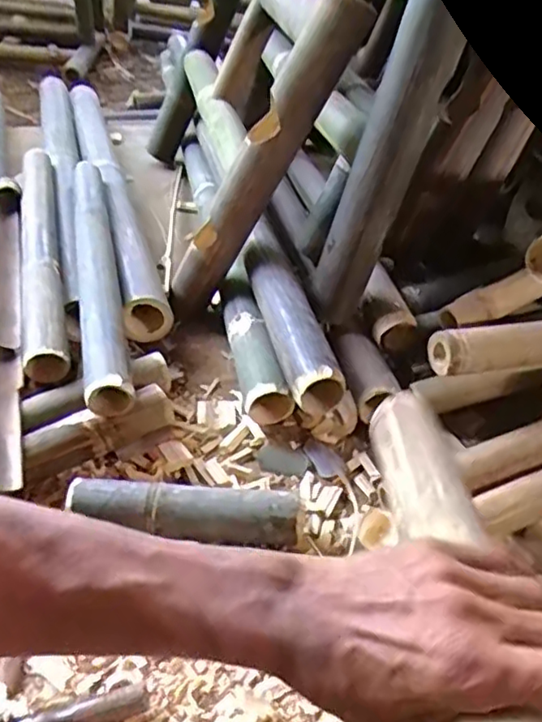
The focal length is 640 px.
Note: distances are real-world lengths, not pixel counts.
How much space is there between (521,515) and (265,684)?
1.073 feet

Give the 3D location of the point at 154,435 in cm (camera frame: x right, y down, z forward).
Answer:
(-14.3, 9.2, 78.3)

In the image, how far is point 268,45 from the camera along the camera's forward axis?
3.474 feet

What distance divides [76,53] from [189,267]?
1.906m

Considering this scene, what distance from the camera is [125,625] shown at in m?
0.301

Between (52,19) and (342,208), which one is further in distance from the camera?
(52,19)

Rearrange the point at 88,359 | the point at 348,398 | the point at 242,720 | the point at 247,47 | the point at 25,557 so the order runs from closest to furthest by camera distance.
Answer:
the point at 25,557 < the point at 242,720 < the point at 88,359 < the point at 348,398 < the point at 247,47

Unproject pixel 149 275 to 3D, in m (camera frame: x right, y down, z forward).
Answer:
(-0.185, -0.130, 0.972)

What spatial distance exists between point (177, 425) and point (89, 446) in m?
0.126

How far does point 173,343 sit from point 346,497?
0.360 meters

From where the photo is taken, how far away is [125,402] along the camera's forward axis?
73.2 centimetres

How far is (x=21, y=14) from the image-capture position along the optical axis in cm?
228.9

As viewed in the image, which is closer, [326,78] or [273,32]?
[326,78]

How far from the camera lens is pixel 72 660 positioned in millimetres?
596

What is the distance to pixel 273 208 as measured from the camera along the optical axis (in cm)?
120.3

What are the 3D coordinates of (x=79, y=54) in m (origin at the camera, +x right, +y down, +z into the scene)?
(-0.725, -1.162, 2.429)

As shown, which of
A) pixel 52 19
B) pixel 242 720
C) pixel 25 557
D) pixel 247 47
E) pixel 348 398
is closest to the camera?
pixel 25 557

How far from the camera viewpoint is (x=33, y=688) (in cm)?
57.6

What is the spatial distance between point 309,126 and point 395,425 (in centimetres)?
48.1

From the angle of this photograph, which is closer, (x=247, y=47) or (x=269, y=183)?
(x=269, y=183)

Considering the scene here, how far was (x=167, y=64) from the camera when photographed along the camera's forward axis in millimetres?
1792

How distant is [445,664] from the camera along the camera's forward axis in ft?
0.874

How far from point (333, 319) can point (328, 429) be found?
0.167m
